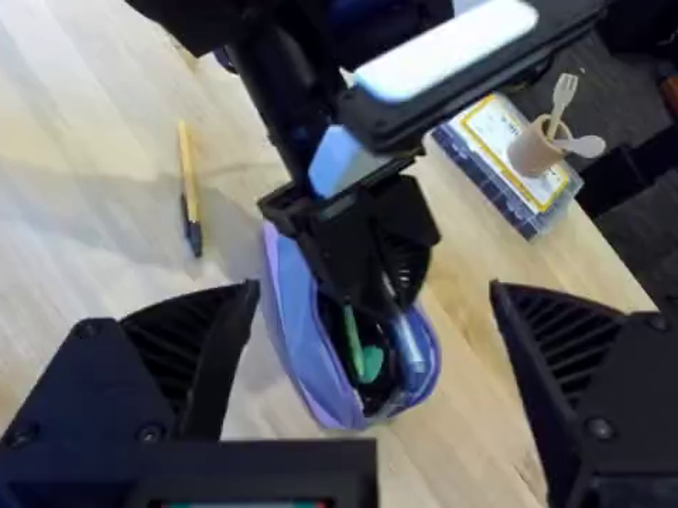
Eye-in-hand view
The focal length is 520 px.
Depth order question: does the point at (533, 24) come after the point at (44, 120) going away from the camera?

nope

Tell me how far into the scene the point at (584, 109) sits, measured from the camera. Measure in centimeters.

248.8 centimetres

Depth estimate for the point at (174, 208), please. Measure in centimeters.

49.4 centimetres

